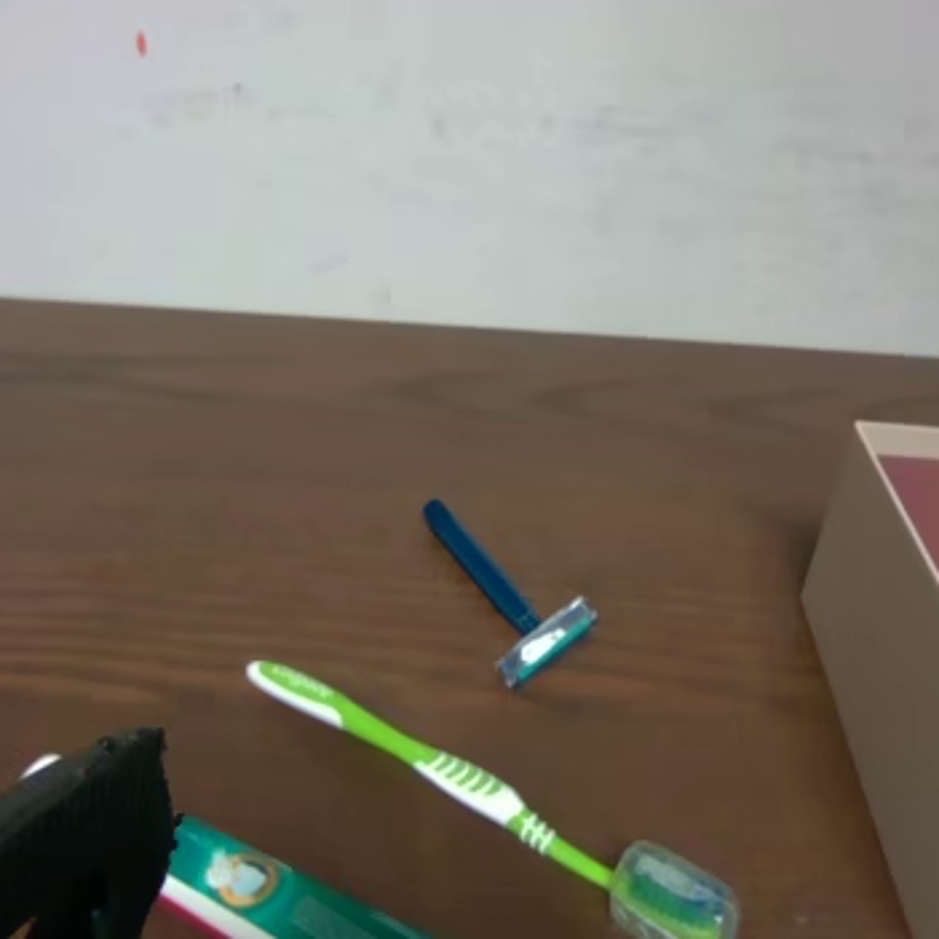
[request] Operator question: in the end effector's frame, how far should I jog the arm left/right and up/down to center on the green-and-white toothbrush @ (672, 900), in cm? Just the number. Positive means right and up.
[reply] [2.9, -14.3]
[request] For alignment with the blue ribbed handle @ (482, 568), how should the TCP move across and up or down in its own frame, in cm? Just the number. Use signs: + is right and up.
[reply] [-3.7, -13.4]
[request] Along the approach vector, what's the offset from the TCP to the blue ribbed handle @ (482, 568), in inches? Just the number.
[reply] 9.6
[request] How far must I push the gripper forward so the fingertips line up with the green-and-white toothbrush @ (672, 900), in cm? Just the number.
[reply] 9.1
